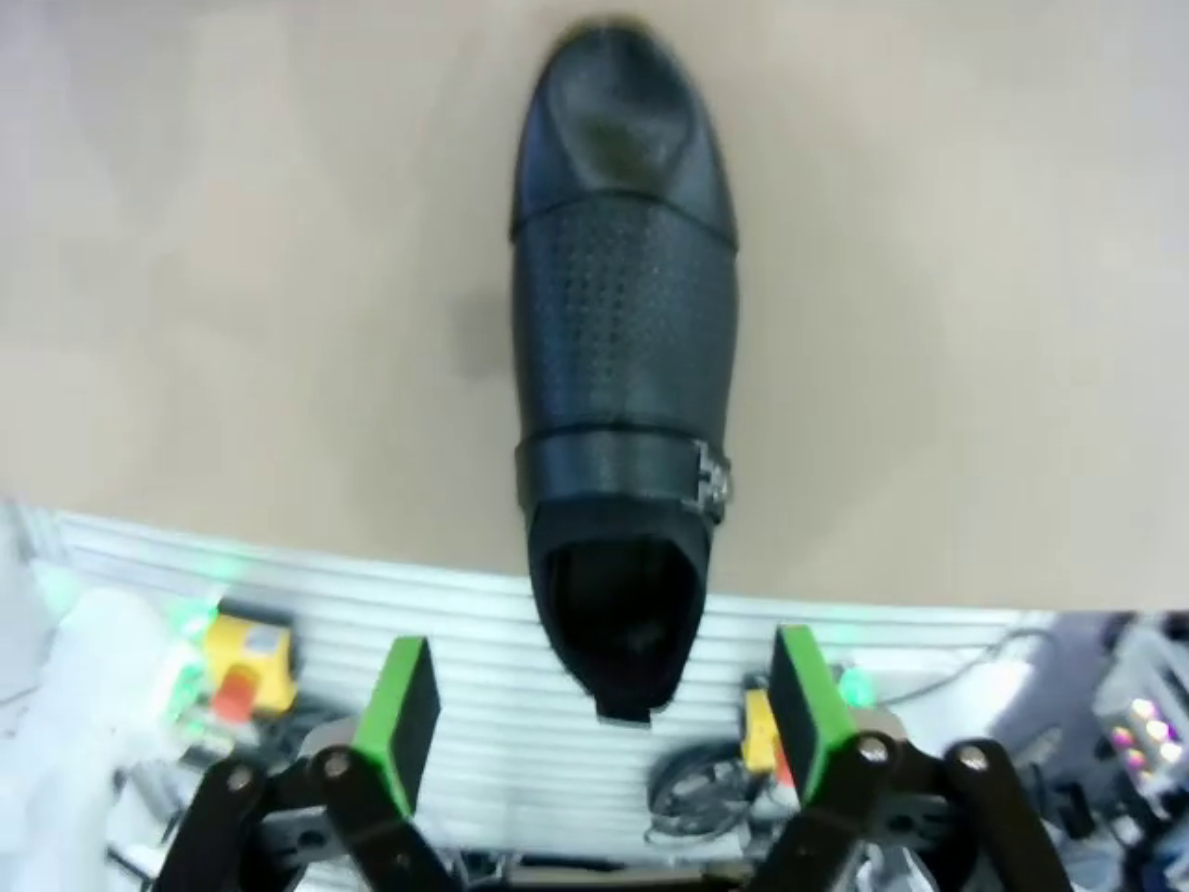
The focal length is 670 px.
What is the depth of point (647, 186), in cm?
21.1
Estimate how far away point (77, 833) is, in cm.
36.4
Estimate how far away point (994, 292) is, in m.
0.271
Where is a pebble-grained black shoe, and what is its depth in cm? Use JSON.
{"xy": [625, 301], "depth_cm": 21.6}
